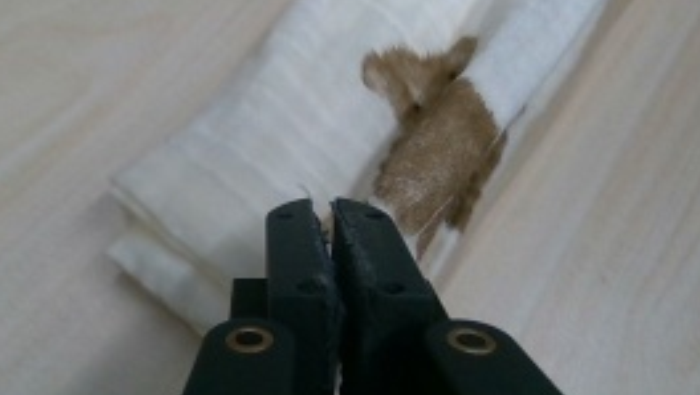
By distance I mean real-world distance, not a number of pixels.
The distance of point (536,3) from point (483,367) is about 6.1 inches.
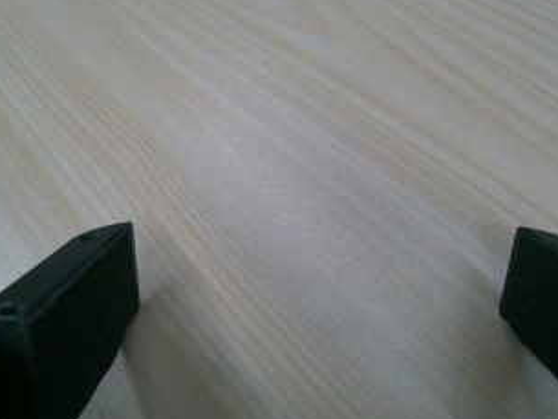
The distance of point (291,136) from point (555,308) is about 3.1 inches.
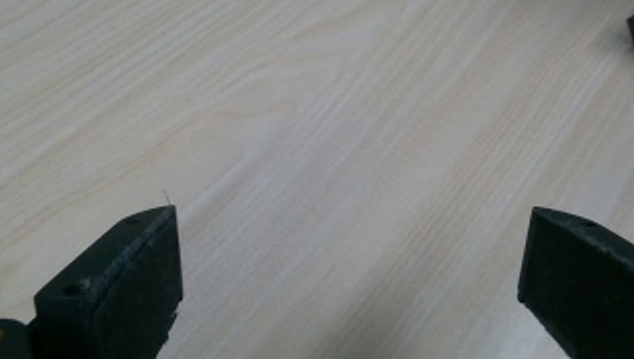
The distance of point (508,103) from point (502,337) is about 4.0 inches.
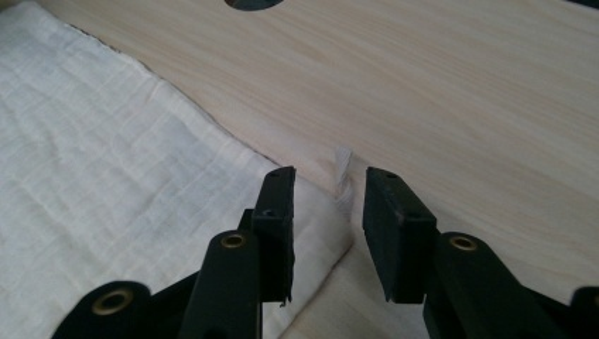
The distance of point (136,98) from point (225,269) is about 6.0 inches.
